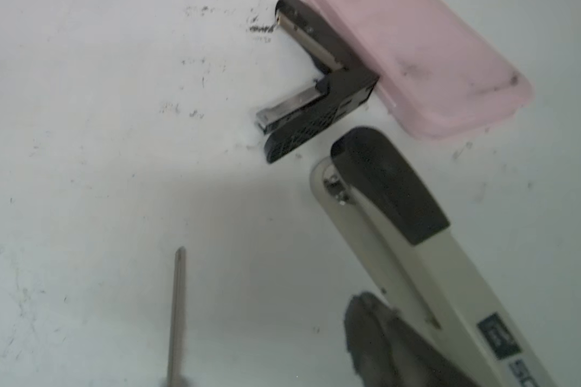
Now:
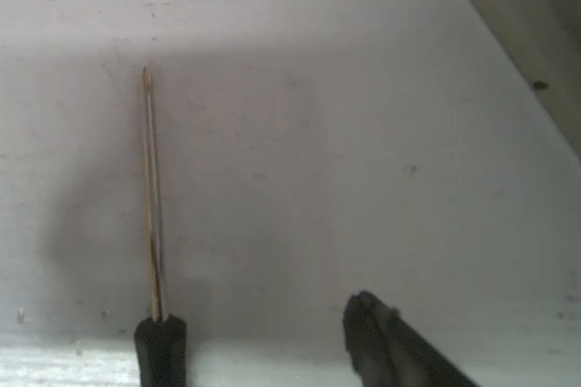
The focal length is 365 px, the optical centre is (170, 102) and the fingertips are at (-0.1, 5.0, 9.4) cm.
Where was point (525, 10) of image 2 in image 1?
[368, 248]
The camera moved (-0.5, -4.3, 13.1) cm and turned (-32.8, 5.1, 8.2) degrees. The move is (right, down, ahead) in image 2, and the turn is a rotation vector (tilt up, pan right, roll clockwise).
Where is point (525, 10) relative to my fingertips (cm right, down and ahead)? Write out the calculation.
Same point in image 1: (368, 248)
Lens distortion: small
Corrected for the turn = (368, 248) rotated by (32.8, -5.1, -8.2) degrees = (324, 5)
Parallax in x = 324 − 525 = -201 px
Pixels from centre = 324 − 170 = 154 px
Depth = (focal length × move right − pixels from centre × move ahead) / parallax = (365 × (-0.5) − 154 × 13.1) / (-201) = (-182.5 − 2017.4) / (-201) = -2199.9 / (-201) = 10.9 cm
Right of the camera ≈ 10.7 cm
Down from the camera ≈ -2.6 cm
Offset = (right, down, depth) − fingertips = (10.7, -2.6, 10.9) − (-0.1, 5.0, 9.4) = (10.8, -7.6, 1.5) cm
Would closing now pinch that exact spot? no
